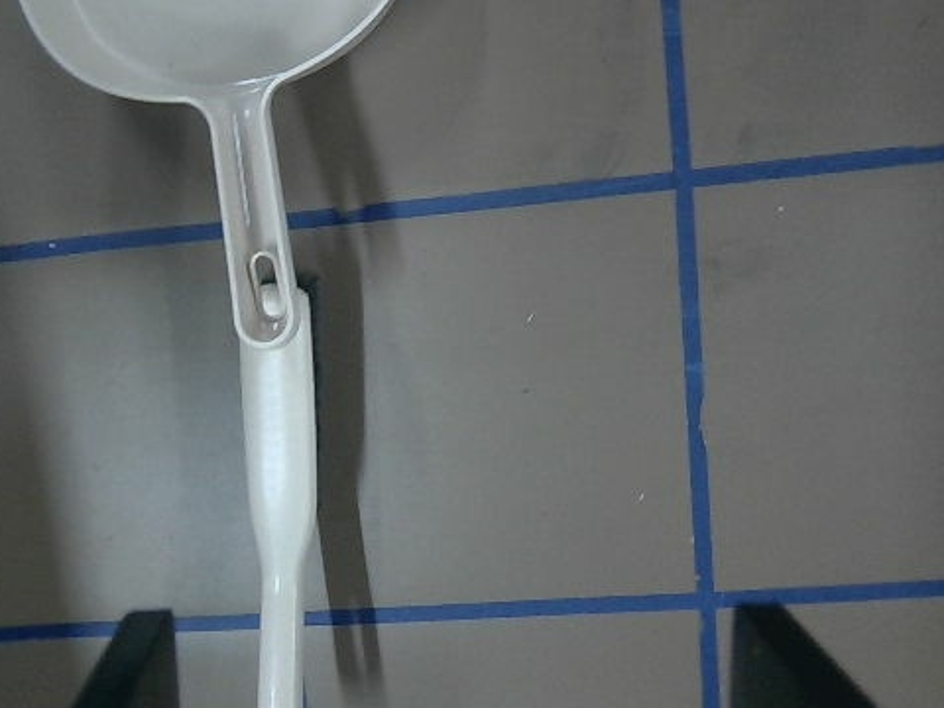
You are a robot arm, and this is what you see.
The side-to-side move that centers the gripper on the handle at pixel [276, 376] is 7.1 centimeters left.
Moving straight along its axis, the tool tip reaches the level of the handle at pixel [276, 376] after 31.5 centimeters.
